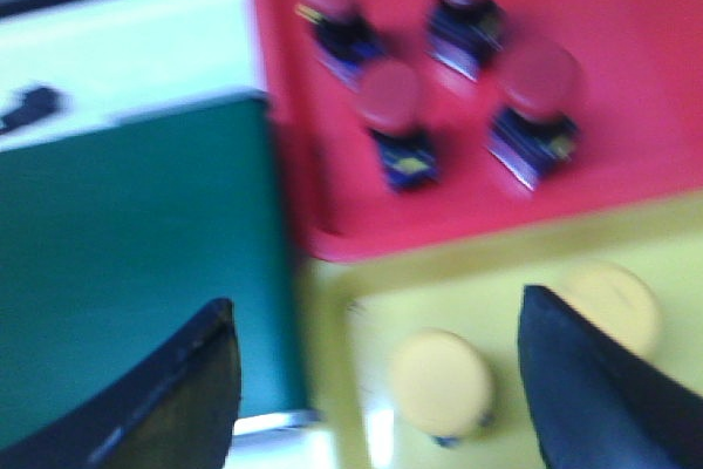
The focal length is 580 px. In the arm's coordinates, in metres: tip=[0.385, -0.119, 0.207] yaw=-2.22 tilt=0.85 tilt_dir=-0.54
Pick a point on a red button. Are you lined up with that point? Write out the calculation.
Red button: pixel (389, 99)
Where the gripper would land if lowered straight down: (425, 405)
Gap right in the picture ≈ -0.009 m
Gap up in the picture ≈ 0.134 m
Picture right, in the arm's axes = (cos(yaw), sin(yaw)) = (cos(-2.22), sin(-2.22)) = (-0.605, -0.797)
Picture up, in the arm's axes = (-sin(yaw), cos(yaw)) = (0.797, -0.605)
Move = gap right × picture right + gap up × picture up = -0.009 × (-0.605, -0.797) + 0.134 × (0.797, -0.605) = (0.112, -0.074) m
Goal = tip + move = (0.385, -0.119) + (0.112, -0.074) = (0.497, -0.193) m
Distance to move = √(0.112² + (-0.074)²) = 0.134 m
Lined up (within 0.02 m)? 0.134 ≥ 0.02, so no
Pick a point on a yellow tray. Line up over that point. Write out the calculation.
Yellow tray: pixel (686, 244)
Where the gripper would land if lowered straight down: (425, 405)
Gap right in the picture ≈ 0.137 m
Gap up in the picture ≈ 0.085 m
Picture right, in the arm's axes = (cos(yaw), sin(yaw)) = (cos(-2.22), sin(-2.22)) = (-0.605, -0.797)
Picture up, in the arm's axes = (-sin(yaw), cos(yaw)) = (0.797, -0.605)
Move = gap right × picture right + gap up × picture up = 0.137 × (-0.605, -0.797) + 0.085 × (0.797, -0.605) = (-0.015, -0.161) m
Goal = tip + move = (0.385, -0.119) + (-0.015, -0.161) = (0.370, -0.280) m
Distance to move = √((-0.015)² + (-0.161)²) = 0.162 m
Lined up before the move (within 0.02 m)? 0.162 ≥ 0.02, so no
